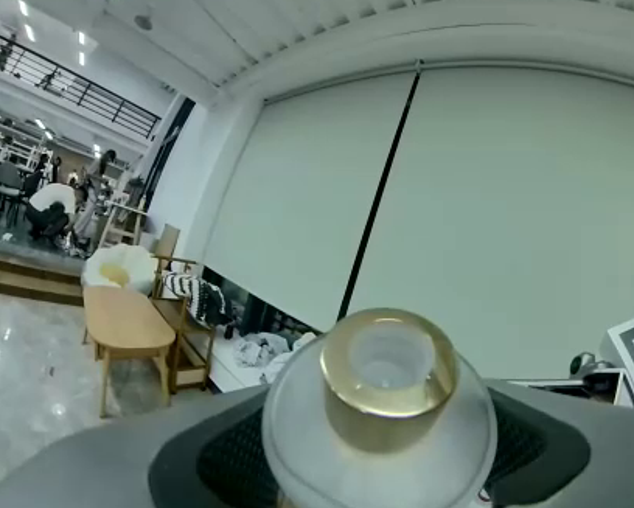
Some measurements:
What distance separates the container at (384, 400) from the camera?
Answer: 62 mm
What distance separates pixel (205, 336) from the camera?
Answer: 1681 mm
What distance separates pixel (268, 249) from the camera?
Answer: 1752 mm
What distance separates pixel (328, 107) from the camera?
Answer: 1756 mm
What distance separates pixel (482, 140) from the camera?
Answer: 938 mm
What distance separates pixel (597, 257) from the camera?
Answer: 511 mm
